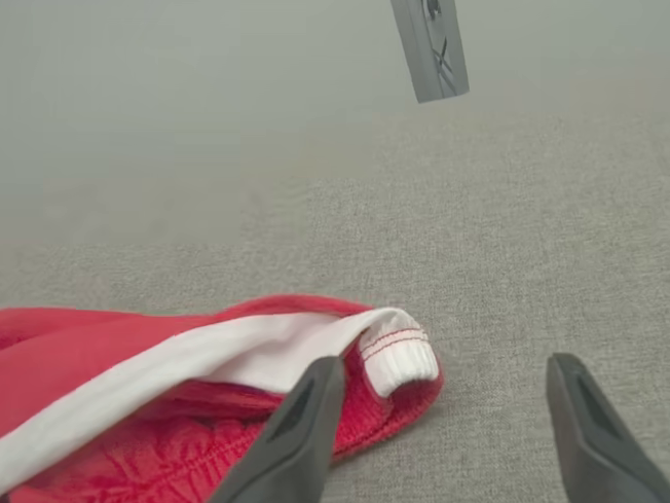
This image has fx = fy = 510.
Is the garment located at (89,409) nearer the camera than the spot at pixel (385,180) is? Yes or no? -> Yes
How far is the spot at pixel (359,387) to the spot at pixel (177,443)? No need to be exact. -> 2 inches
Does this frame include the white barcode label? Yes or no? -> No
